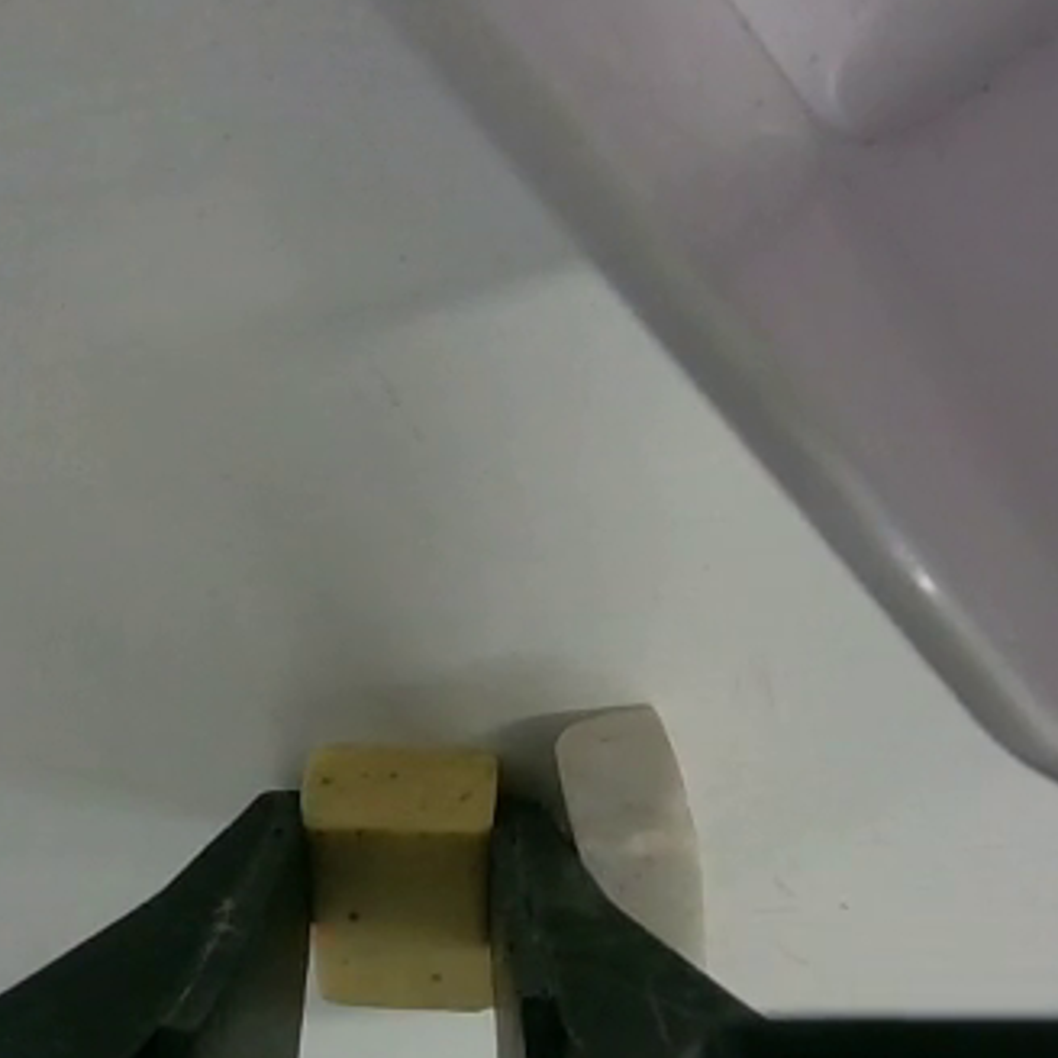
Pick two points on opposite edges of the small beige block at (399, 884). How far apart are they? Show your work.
True size ≈ 3.1 cm
Edge pixels: (399, 749), (399, 1008)
Apparent size = 1008 − 749 = 259 px
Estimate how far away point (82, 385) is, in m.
0.12
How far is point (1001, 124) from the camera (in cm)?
9.0
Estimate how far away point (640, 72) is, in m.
0.10
